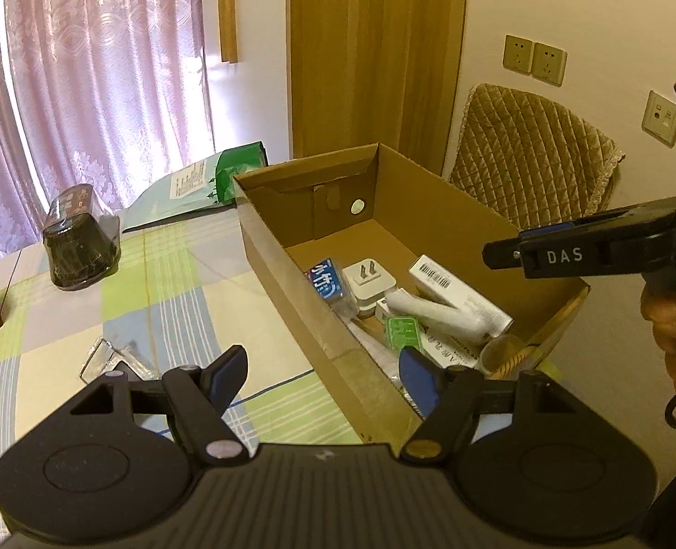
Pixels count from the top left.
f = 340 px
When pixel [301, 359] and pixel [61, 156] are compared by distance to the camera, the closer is pixel [301, 359].
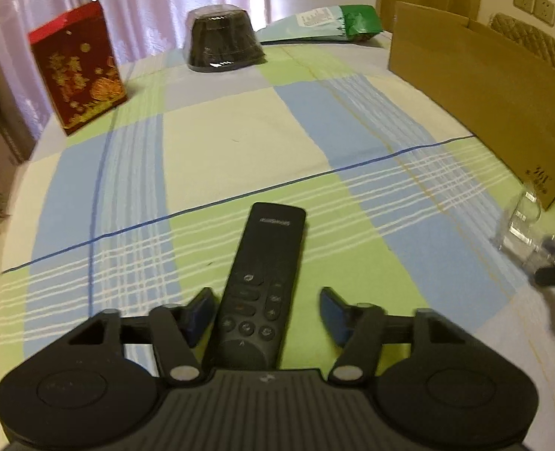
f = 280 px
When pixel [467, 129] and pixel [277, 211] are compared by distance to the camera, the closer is pixel [277, 211].
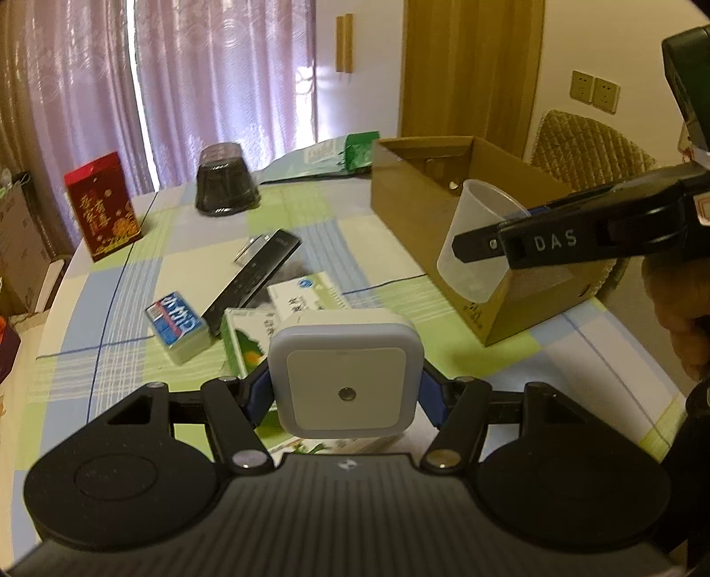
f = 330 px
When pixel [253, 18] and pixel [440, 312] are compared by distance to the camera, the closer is pixel [440, 312].
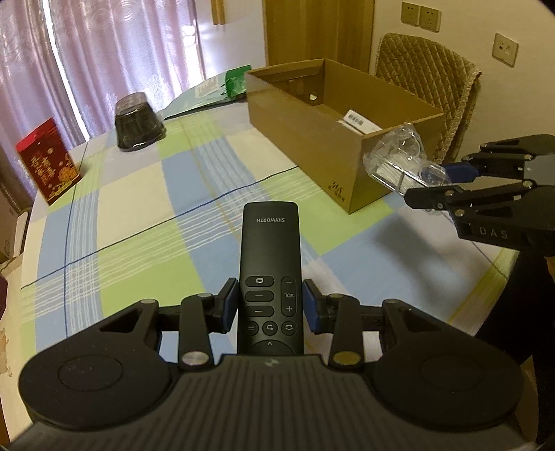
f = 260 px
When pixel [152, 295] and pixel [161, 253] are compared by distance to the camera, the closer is pixel [152, 295].
